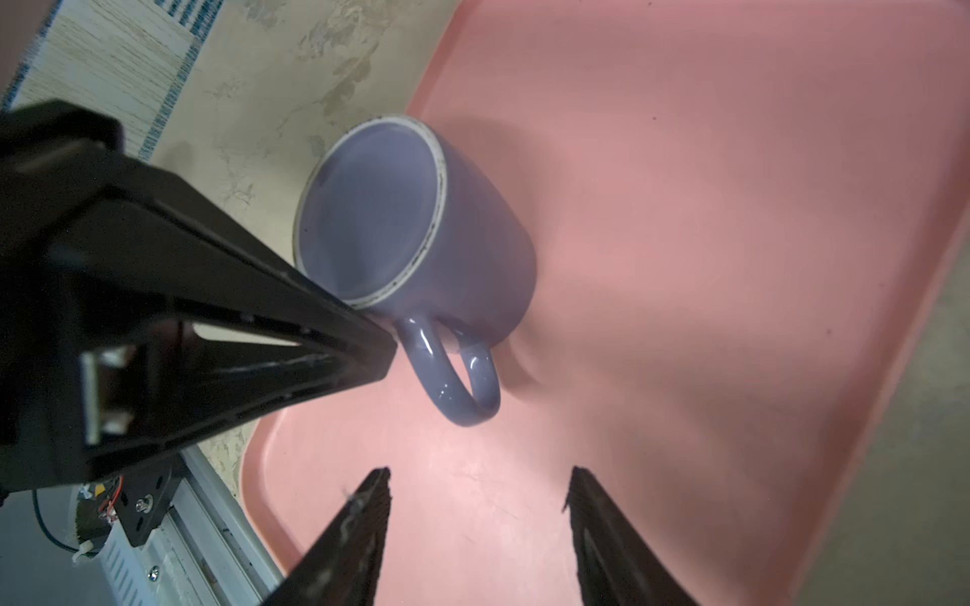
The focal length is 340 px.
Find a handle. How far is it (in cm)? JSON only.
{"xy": [466, 409], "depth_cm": 13.3}
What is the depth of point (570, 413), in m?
0.164
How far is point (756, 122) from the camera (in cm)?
15.5
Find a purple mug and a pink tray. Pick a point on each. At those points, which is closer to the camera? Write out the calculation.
Purple mug: at (412, 241), depth ≈ 11.5 cm
Pink tray: at (722, 154), depth ≈ 15.9 cm
Depths: 11.5 < 15.9
Answer: purple mug
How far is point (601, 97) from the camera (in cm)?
19.0
